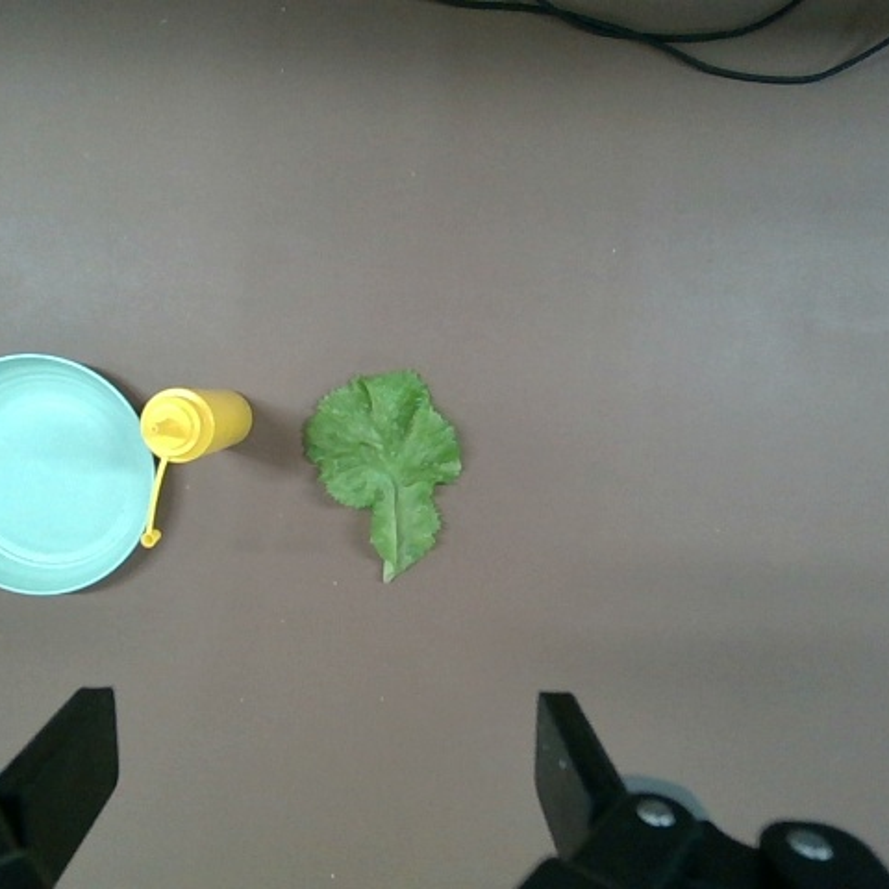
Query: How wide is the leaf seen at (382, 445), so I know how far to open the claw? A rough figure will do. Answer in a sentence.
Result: It measures about 11 centimeters.
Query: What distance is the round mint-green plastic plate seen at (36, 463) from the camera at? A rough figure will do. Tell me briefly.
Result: Approximately 60 centimeters.
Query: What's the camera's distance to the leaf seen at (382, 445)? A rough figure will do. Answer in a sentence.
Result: The depth is 58 centimeters.
